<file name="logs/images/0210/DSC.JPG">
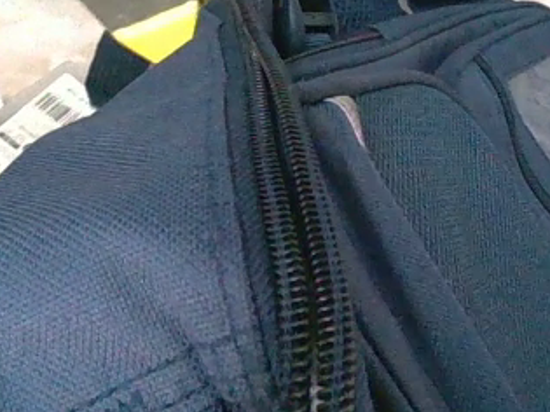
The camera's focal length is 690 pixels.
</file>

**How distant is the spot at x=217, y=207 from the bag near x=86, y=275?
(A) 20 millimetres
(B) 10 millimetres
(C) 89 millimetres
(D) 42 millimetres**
A

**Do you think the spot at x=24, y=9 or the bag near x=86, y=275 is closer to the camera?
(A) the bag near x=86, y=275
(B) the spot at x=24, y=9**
A

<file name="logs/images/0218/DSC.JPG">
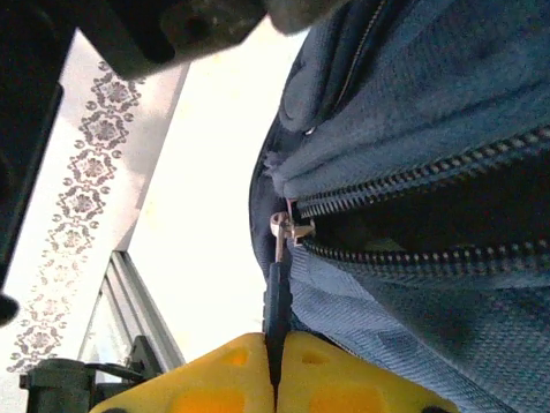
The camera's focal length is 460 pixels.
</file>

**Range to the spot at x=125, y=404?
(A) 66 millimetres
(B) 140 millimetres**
A

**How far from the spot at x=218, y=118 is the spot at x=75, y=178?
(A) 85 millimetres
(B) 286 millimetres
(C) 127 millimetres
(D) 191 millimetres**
B

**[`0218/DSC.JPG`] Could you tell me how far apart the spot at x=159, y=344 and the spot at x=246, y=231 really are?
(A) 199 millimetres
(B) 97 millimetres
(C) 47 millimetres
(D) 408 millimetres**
A

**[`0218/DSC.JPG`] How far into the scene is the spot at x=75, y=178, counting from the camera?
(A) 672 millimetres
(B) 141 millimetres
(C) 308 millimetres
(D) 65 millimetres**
A

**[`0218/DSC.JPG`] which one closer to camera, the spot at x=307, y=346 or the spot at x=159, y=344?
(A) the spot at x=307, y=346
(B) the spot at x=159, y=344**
A

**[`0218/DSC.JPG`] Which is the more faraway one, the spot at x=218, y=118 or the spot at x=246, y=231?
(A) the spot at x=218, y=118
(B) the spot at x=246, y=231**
A

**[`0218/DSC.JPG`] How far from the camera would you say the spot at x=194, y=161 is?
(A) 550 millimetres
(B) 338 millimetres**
A

